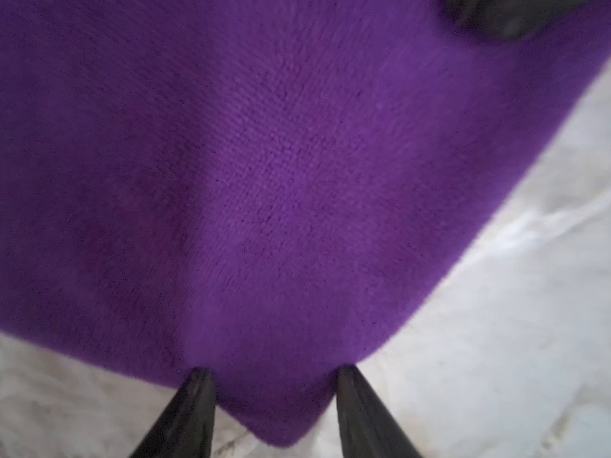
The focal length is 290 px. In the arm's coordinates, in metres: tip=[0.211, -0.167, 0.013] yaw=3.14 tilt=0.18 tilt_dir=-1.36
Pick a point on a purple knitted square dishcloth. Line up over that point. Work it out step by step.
Purple knitted square dishcloth: pixel (227, 151)
Spot straight below the gripper: (277, 373)
Offset right in the image ≈ -0.013 m
Offset up in the image ≈ 0.070 m
Image right, in the arm's axes = (cos(yaw), sin(yaw)) = (cos(3.14), sin(3.14)) = (-1.000, 0.002)
Image up, in the arm's axes = (-sin(yaw), cos(yaw)) = (-0.002, -1.000)
Move = offset right × image right + offset up × image up = -0.013 × (-1.000, 0.002) + 0.070 × (-0.002, -1.000) = (0.013, -0.070) m
New position = tip + move = (0.211, -0.167) + (0.013, -0.070) = (0.224, -0.237) m
Distance to move = √(0.013² + (-0.070)²) = 0.071 m
Lined up to begin with (within 0.02 m)? 0.071 ≥ 0.02, so no
